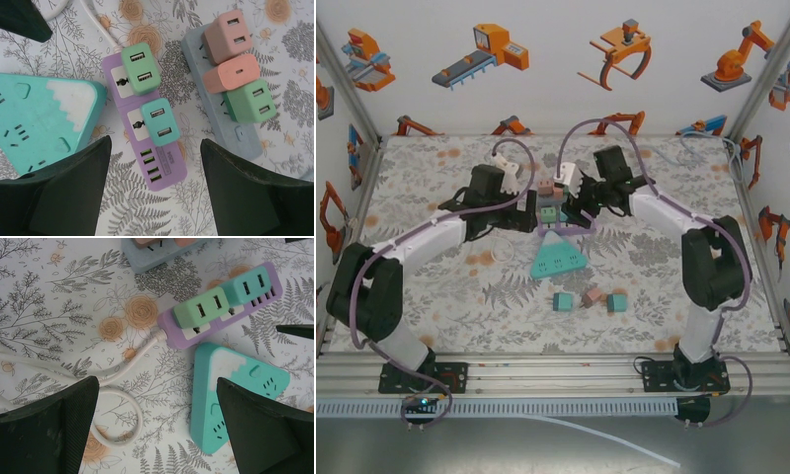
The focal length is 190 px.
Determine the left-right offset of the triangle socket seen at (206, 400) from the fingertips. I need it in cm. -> About 5.7 centimeters right.
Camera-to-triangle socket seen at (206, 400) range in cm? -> Close to 21.6 centimeters.
